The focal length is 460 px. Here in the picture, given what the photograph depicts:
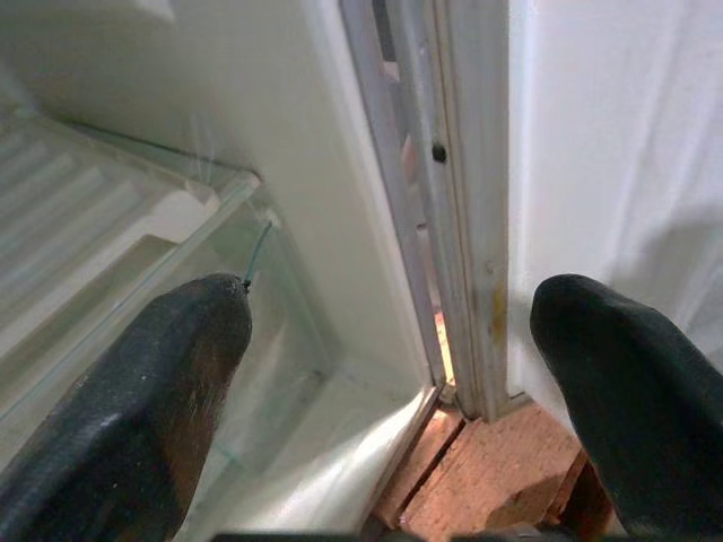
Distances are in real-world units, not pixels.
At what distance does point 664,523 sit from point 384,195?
19.5cm

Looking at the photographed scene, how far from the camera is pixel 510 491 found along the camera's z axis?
1.285 feet

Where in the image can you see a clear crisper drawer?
(147,272)

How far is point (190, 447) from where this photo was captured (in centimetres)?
7.2

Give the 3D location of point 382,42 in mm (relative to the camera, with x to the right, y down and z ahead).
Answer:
(5, -89, 179)

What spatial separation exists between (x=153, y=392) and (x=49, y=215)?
226 millimetres

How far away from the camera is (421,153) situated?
0.695ft

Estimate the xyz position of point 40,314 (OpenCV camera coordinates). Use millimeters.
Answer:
(-142, 20, 196)

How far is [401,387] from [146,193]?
0.878ft

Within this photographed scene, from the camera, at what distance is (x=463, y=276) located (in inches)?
10.61

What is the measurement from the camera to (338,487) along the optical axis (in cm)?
36.2

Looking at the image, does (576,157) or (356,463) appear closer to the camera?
(576,157)

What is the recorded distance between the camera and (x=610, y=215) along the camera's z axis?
0.584 ft

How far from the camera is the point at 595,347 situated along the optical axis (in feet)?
0.263

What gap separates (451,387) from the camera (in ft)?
1.291

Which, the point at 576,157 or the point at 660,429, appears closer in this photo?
the point at 660,429

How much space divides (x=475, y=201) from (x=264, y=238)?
14.8cm

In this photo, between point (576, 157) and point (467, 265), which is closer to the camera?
point (576, 157)
